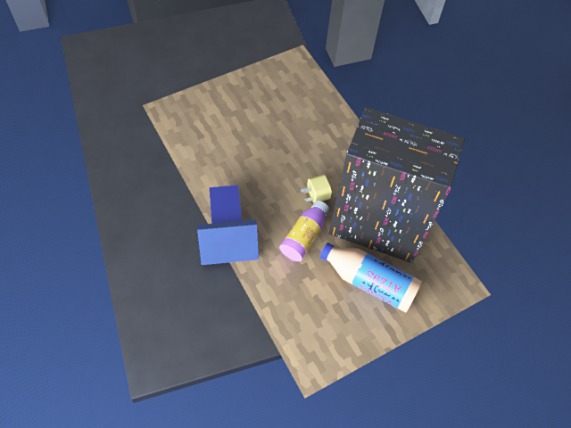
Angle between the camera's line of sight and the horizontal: 60 degrees
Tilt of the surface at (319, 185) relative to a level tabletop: 2 degrees
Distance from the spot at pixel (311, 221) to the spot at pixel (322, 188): 3 inches
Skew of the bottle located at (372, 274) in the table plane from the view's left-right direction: 30 degrees
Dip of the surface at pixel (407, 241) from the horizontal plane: 90 degrees
